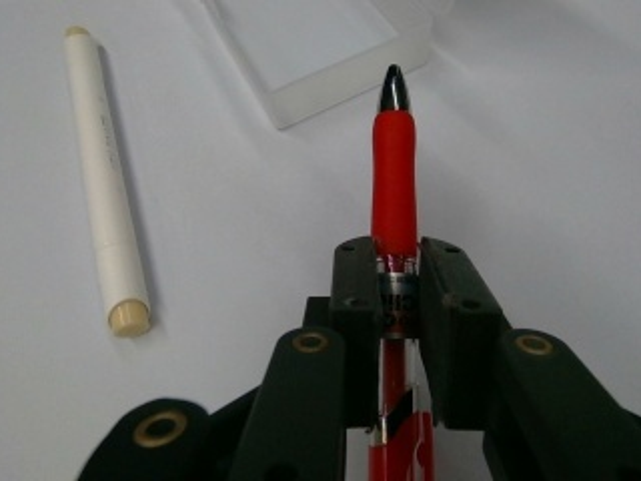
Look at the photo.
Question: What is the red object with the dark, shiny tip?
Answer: A red pen

Question: I want to know how far the red pen seen at (x=393, y=171) is from the camera. Measure in mm. A rough figure will do.
Answer: Roughly 93 mm

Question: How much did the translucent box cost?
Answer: The photo doesn't show what the box cost, so I can't tell.

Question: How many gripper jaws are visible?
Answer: Two gripper jaws are visible.

